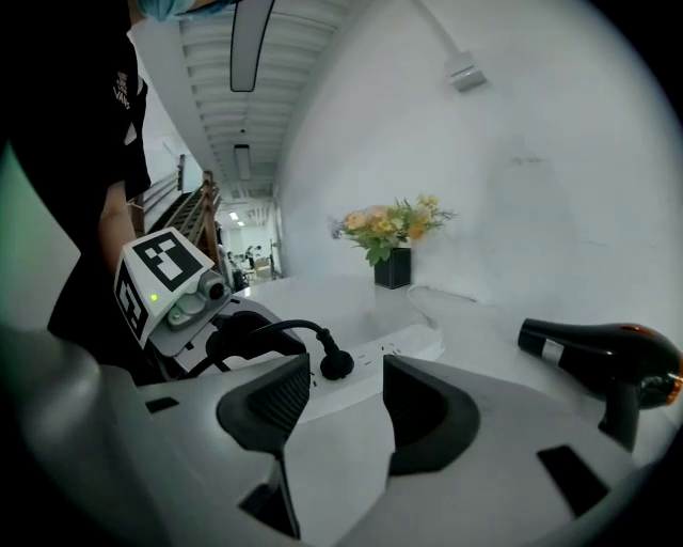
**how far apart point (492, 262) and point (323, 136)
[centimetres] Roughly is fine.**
114 cm

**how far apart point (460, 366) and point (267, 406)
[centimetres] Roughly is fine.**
23 cm

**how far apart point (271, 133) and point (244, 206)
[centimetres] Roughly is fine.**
187 cm

